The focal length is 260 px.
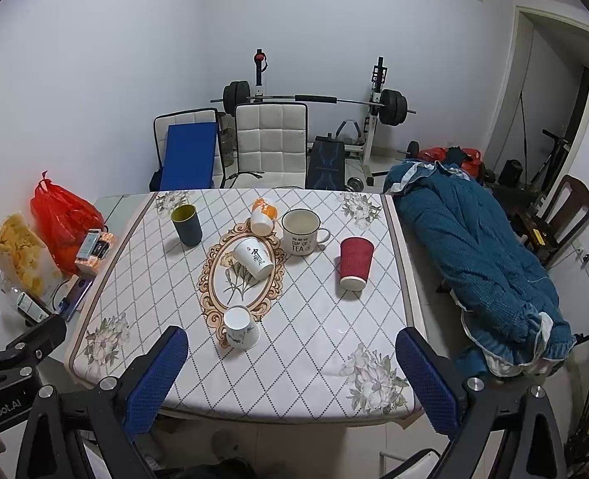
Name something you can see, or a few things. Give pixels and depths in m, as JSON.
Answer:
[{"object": "enamel mug", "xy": [301, 232], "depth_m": 0.612}, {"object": "tablecloth", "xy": [313, 371], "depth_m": 0.463}, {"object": "orange-and-white cup", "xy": [263, 216], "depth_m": 0.678}, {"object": "dark cup", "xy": [187, 225], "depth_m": 0.623}, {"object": "red paper cup", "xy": [354, 263], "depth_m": 0.575}, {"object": "small white cup", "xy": [240, 327], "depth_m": 0.440}]

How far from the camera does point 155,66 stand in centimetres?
108.6

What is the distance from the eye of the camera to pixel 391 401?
0.412m

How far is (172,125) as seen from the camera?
124.3cm

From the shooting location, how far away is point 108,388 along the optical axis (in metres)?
0.063

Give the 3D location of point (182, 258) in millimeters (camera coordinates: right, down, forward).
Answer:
(-305, 49, 655)

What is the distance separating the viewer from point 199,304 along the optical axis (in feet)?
1.841

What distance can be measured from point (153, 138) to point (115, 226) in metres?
0.779

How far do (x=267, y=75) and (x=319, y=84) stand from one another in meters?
0.470

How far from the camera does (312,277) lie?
0.624 meters

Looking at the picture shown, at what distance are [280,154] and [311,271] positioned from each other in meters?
0.974

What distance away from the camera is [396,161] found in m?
2.517

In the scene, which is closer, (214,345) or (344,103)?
(214,345)

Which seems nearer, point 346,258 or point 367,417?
point 367,417

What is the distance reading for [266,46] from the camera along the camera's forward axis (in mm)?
1748

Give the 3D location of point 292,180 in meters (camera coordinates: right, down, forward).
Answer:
(-0.009, -0.332, 1.432)

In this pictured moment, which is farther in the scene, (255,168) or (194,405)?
(255,168)

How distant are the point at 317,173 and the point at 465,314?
1435mm
